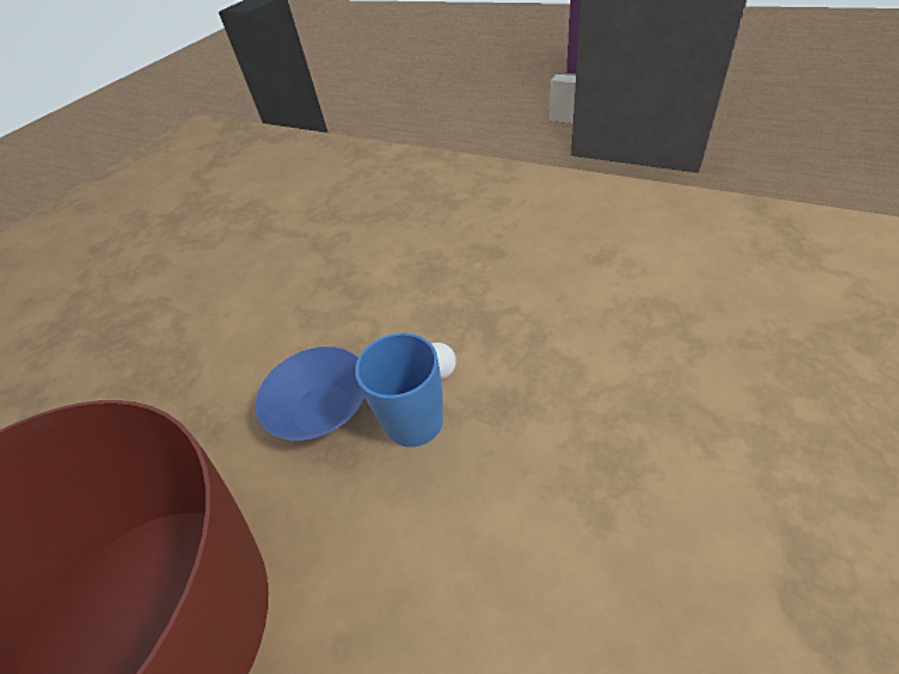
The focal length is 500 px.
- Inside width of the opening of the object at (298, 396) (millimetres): 114 mm
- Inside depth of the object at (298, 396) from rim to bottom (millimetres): 33 mm
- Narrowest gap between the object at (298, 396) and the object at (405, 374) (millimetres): 10 mm
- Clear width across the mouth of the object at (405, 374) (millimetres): 68 mm
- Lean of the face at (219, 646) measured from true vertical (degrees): 9°
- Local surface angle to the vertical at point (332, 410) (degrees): 90°
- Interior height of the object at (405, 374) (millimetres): 90 mm
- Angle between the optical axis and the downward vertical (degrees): 43°
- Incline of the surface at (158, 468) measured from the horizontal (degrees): 81°
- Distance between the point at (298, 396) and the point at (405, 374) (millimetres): 129 mm
